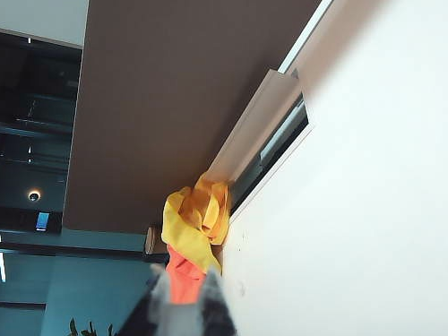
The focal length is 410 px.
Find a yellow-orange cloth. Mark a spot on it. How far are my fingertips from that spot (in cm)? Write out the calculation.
Where the fingertips would meet: at (187, 279), depth ~ 9.6 cm
Yellow-orange cloth: at (195, 213), depth ~ 94.0 cm
Ahead = object depth - fingertip depth = 94.0 - 9.6 = 84.4 cm
Right of the fingertips ~ -6.0 cm
Down from the fingertips ~ 17.8 cm
Total distance = sqrt(ahead**2 + right**2 + down**2) = sqrt(84.4**2 + (-6.0)**2 + 17.8**2) = 86.5 cm
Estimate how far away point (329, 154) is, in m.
0.560
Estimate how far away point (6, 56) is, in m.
5.071
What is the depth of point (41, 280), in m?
3.950
